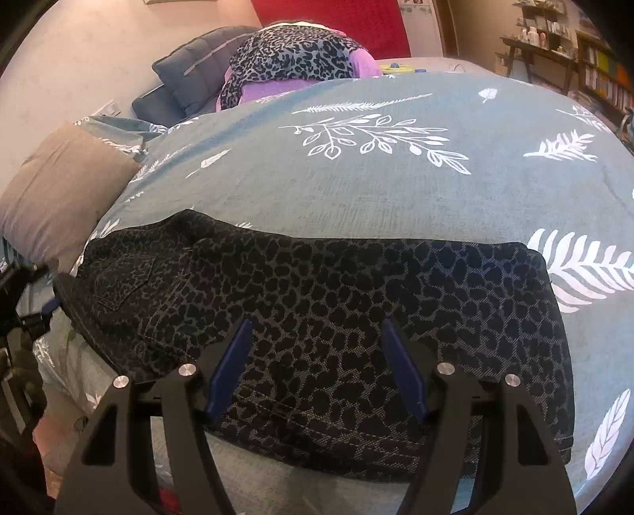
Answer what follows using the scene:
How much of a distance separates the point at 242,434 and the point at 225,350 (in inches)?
2.96

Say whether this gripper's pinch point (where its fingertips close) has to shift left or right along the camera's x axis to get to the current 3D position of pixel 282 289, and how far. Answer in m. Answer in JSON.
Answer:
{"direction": "left", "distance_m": 0.023}

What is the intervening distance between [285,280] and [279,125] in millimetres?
421

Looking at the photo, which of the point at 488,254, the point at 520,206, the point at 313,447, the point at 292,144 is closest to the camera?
the point at 313,447

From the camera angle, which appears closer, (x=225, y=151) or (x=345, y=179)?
(x=345, y=179)

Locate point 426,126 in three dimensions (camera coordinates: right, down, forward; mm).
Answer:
(179, -212, 318)

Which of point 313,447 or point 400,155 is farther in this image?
point 400,155

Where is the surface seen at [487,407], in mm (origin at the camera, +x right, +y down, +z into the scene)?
(58, 49, 55)

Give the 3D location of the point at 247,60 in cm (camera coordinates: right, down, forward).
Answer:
(-35.9, -106.9, 94.6)

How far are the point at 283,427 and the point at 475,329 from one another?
0.119 metres

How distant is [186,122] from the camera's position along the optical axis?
0.641m

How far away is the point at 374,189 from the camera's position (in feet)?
0.825

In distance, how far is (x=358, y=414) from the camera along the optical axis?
10.7 centimetres

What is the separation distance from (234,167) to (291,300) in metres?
0.315

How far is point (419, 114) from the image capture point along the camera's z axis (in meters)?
0.351

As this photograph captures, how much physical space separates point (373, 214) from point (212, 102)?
138.4cm

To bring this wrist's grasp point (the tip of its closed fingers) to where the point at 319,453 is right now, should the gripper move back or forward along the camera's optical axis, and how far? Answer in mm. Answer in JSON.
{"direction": "back", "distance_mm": 31}

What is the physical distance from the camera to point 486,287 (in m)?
0.120

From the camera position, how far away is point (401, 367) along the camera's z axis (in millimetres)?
83

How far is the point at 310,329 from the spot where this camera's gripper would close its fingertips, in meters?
0.015

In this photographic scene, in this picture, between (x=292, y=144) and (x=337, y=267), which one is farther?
(x=292, y=144)

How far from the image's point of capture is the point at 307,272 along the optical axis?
16.0 cm

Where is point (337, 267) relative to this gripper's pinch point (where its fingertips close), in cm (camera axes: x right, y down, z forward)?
(1.4, -3.2, 2.6)

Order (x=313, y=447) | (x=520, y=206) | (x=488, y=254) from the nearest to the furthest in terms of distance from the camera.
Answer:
(x=313, y=447) → (x=488, y=254) → (x=520, y=206)

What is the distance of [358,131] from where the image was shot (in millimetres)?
355

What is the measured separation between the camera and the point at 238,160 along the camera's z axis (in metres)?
0.395

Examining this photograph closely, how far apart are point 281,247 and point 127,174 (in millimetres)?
688
